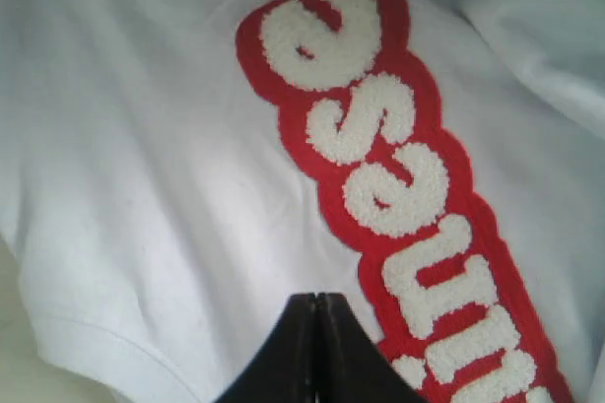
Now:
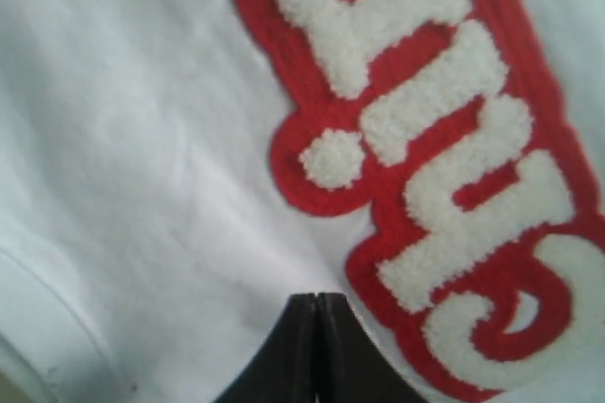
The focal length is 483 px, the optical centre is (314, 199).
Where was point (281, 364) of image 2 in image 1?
on the gripper
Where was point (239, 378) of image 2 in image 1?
on the gripper
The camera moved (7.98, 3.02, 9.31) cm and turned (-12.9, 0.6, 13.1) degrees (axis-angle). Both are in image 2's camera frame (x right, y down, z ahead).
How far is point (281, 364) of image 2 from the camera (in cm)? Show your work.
Match in image 1: it moves with the camera, so can't triangulate
Estimated depth ≈ 8.3 cm
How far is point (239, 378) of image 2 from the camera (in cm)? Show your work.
Match in image 1: it moves with the camera, so can't triangulate
Estimated depth ≈ 7.9 cm
